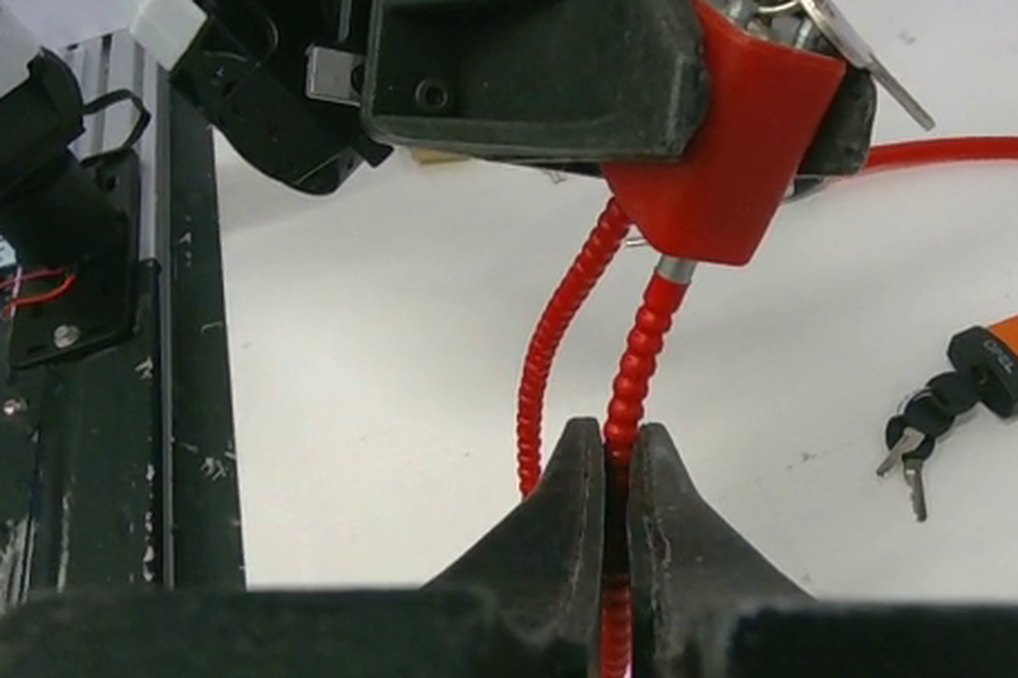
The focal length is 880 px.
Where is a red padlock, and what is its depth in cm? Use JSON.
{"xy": [703, 206], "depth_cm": 10.9}
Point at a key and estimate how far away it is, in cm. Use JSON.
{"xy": [837, 32], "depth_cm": 10.7}
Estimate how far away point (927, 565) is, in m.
0.37
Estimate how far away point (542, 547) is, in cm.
9.0
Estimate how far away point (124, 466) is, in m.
0.46
